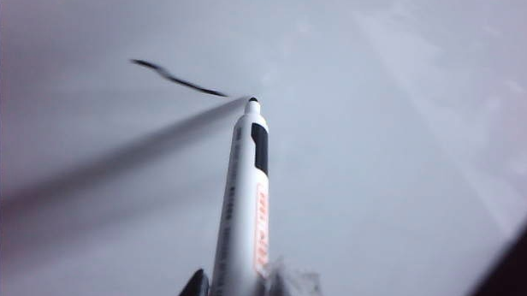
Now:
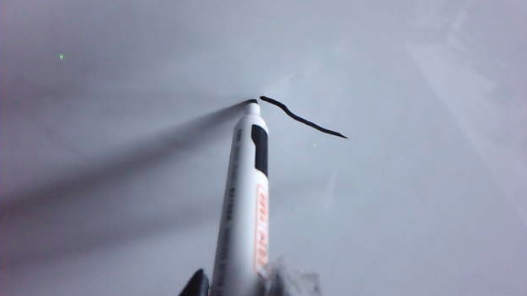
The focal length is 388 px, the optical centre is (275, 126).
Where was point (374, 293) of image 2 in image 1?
[284, 246]
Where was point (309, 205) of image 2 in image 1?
[211, 168]
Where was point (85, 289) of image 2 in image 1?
[8, 272]
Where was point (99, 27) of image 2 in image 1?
out of view
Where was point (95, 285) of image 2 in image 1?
[16, 267]
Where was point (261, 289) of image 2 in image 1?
on the gripper
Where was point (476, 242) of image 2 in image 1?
[367, 189]
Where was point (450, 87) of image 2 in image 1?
[322, 43]
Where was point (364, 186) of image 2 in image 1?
hidden
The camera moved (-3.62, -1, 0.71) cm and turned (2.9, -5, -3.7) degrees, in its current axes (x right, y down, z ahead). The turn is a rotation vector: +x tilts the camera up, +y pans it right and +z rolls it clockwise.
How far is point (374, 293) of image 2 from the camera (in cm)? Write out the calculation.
Same point in image 1: (284, 246)
Lens distortion: small
Corrected for the turn = (284, 246) rotated by (-2.9, 5, 3.7) degrees = (310, 270)
Shift in x = 310 - 374 = -64 px
Pixels from centre = 310 - 275 = 35 px
Depth = (focal length * move right - pixels from centre * move ahead) / shift = (388 * (-3.62) - 35 * 0.71) / (-64) = (-1404.56 - 24.85) / (-64) = -1429.41 / (-64) = 22.3 cm
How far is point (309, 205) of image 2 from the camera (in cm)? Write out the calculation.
Same point in image 1: (211, 168)
Lens distortion: small
Corrected for the turn = (211, 168) rotated by (-2.9, 5, 3.7) degrees = (242, 184)
Shift in x = 242 - 309 = -67 px
Pixels from centre = 242 - 275 = -33 px
Depth = (focal length * move right - pixels from centre * move ahead) / shift = (388 * (-3.62) - (-33) * 0.71) / (-67) = (-1404.56 - (-23.43)) / (-67) = -1381.13 / (-67) = 20.6 cm
